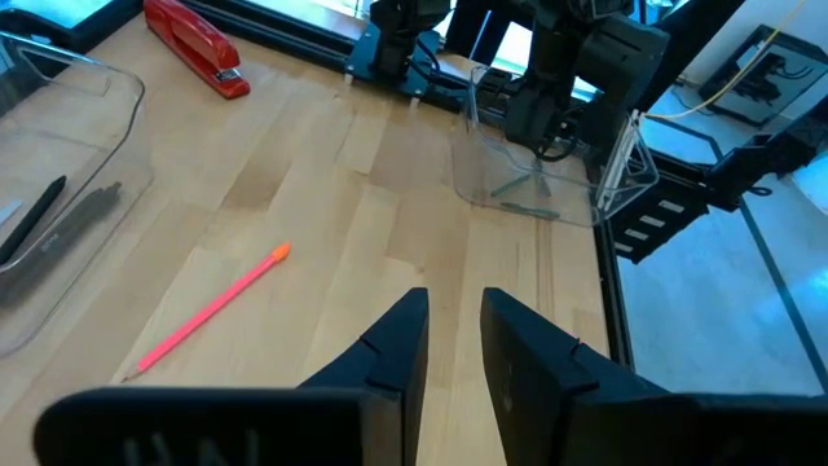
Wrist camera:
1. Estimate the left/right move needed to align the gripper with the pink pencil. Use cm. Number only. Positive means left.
+15.6
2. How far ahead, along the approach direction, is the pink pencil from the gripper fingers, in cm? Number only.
31.0
